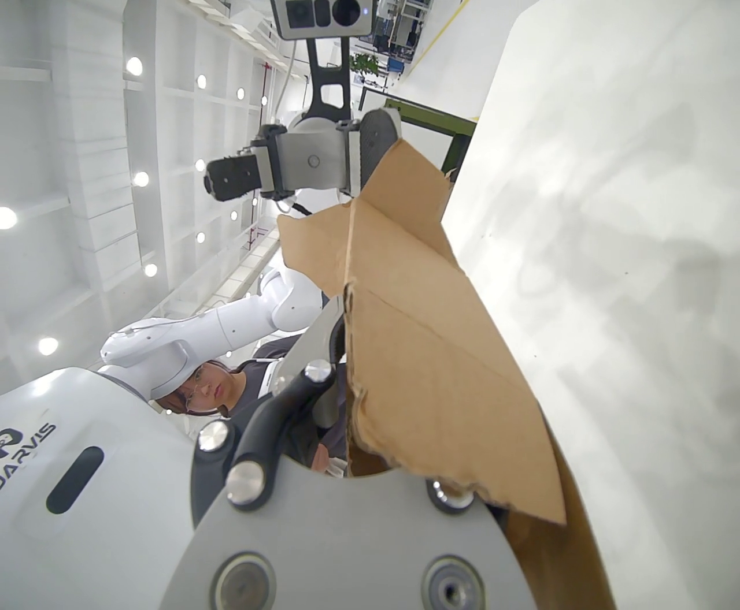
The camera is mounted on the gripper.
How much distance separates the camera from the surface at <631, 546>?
153 millimetres
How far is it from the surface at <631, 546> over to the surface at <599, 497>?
35 millimetres
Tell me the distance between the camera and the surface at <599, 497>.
185 millimetres
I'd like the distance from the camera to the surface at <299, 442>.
74 millimetres
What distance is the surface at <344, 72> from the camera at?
225 millimetres
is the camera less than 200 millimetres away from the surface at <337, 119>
no
